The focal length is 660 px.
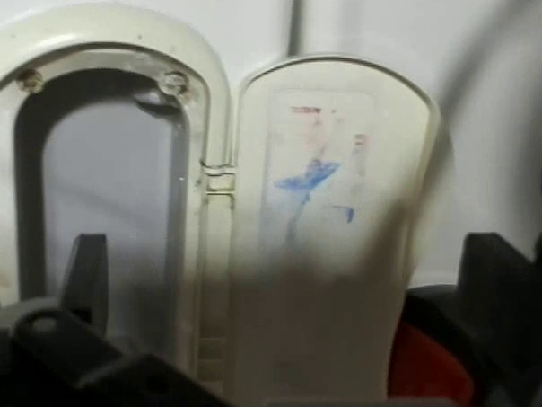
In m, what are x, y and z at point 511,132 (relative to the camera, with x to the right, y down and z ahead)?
(0.121, -0.037, 0.360)

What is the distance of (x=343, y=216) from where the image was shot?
1.092ft

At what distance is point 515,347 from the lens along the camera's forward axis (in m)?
0.146

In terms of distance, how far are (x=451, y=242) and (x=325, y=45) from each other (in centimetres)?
13.2

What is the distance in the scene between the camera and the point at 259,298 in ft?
1.097

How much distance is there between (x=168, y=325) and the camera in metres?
0.339

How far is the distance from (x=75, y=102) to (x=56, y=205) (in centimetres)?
5.2

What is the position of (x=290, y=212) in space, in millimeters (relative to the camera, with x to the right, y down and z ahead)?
(8, 4, 324)

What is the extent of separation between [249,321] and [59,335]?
231 millimetres

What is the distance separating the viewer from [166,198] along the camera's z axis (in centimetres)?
33.1

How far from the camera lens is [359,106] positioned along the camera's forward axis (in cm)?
32.1

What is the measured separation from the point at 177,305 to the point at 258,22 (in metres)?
0.140

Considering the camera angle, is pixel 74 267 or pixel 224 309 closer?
pixel 74 267

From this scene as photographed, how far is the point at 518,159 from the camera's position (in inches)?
14.44

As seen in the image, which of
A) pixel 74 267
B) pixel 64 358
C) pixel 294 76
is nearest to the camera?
pixel 64 358

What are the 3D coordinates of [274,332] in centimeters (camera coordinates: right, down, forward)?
(0.1, 6.6, 34.4)

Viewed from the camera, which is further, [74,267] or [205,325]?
[205,325]

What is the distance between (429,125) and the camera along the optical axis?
33.2cm

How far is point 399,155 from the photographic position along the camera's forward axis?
1.093ft

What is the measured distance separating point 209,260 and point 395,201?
9.6cm

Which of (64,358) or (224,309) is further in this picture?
(224,309)

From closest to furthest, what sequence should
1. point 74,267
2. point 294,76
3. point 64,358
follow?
point 64,358
point 74,267
point 294,76

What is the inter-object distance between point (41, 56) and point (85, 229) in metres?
0.098
